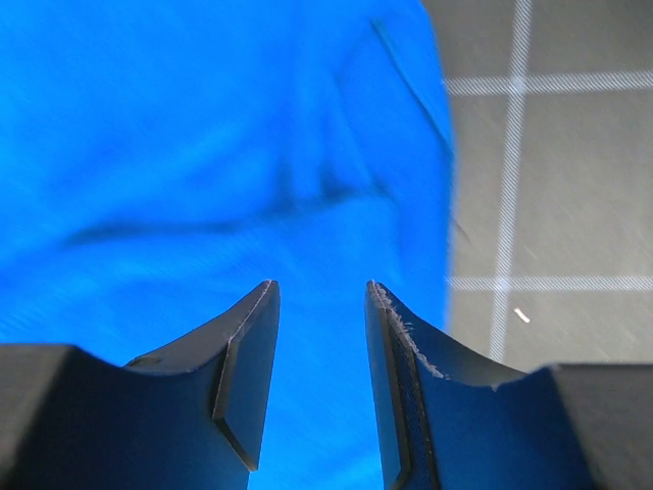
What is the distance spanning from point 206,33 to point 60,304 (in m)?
0.18

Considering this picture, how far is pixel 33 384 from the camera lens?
32 millimetres

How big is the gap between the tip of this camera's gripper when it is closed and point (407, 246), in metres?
0.09

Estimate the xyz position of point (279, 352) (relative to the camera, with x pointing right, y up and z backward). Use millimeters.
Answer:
(-30, -67, -247)

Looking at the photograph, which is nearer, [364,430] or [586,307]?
[586,307]

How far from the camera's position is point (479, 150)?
0.706 feet

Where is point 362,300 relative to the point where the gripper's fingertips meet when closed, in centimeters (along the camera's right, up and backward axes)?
(2.3, -1.5, -8.4)

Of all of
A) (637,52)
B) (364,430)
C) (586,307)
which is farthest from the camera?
(364,430)

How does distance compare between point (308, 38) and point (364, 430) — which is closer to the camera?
point (308, 38)

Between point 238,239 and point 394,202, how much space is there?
0.294 feet

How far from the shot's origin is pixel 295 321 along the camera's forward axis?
242 mm

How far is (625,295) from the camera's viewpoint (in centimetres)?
22.7

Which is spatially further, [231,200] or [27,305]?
[27,305]

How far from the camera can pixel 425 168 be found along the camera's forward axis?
215 mm

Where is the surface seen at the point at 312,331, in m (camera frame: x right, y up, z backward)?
(-0.009, -0.052, -0.242)

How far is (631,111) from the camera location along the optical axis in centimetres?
20.5

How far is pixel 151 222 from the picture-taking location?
0.23 meters

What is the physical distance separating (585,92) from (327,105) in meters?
0.13

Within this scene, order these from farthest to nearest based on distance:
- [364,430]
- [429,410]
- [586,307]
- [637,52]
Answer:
[364,430], [586,307], [637,52], [429,410]

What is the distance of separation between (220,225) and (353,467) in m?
0.18

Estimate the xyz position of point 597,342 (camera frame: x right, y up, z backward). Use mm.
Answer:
(160, -58, -234)

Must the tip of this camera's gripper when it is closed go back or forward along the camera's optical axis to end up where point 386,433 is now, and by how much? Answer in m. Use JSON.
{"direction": "back", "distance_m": 0.044}

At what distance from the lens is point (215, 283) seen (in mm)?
236

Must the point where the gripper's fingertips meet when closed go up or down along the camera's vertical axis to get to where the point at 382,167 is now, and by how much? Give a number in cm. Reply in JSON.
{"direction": "up", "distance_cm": 5.9}

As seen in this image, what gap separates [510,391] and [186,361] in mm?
54

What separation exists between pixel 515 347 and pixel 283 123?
0.618ft

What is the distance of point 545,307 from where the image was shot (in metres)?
0.23
